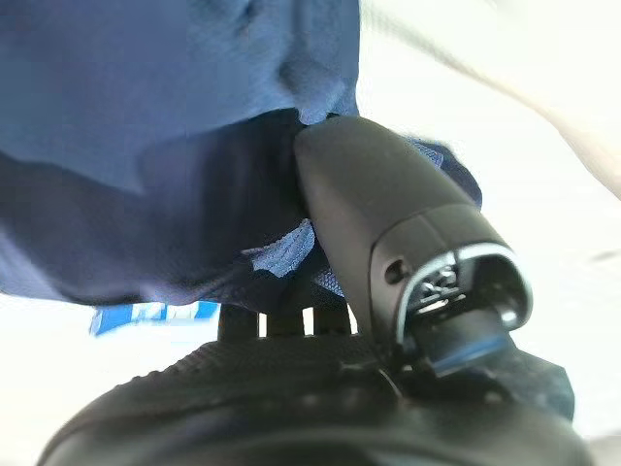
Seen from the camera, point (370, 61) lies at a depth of 26 cm.
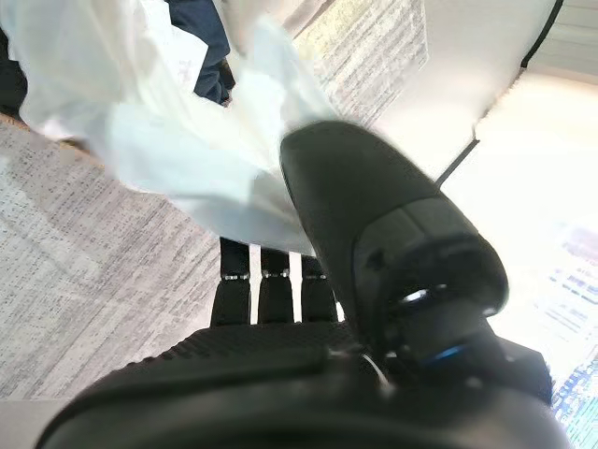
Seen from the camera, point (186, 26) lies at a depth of 45 cm.
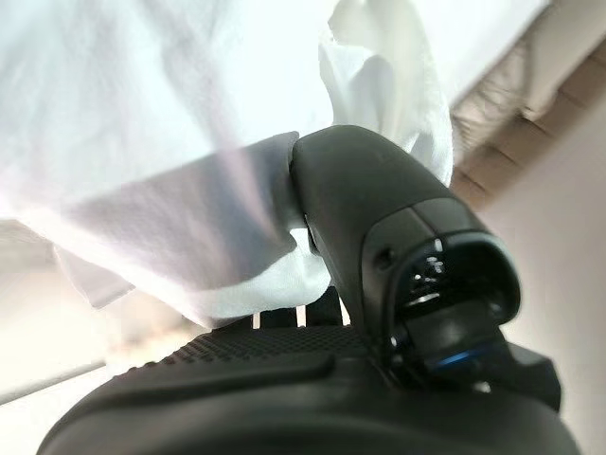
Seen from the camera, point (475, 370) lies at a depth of 5 cm.
